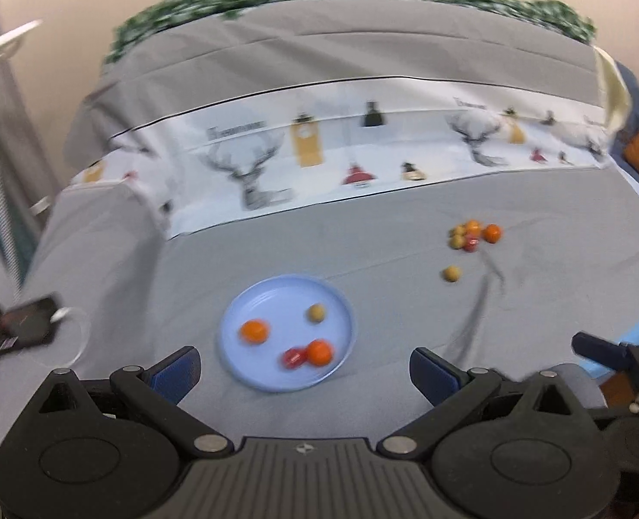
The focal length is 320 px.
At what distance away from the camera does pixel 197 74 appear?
60.4 centimetres

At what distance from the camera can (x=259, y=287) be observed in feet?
1.687

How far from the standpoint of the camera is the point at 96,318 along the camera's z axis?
1.132ft

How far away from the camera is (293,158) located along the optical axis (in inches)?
29.28

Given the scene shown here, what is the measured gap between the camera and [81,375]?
0.930 ft

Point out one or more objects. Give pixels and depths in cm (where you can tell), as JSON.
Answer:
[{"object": "light blue plate", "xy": [273, 295], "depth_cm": 51.8}, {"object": "sheet wrinkle", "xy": [481, 303], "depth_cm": 48.1}, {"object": "white cable", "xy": [60, 314]}]

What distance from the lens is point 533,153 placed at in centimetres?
80.8

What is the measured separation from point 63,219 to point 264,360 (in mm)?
448

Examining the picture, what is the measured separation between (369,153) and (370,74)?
200 millimetres

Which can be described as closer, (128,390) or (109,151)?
(128,390)

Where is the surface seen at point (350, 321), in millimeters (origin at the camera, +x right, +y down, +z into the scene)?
(45, 91, 465)

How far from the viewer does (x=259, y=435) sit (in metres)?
0.364

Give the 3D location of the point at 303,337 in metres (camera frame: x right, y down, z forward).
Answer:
(-0.024, 0.115, 0.466)

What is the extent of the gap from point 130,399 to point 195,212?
2.288 feet

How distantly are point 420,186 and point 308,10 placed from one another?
501mm

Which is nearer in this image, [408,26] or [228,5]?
[228,5]

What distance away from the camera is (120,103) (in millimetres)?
580

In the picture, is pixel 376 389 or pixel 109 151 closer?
pixel 376 389
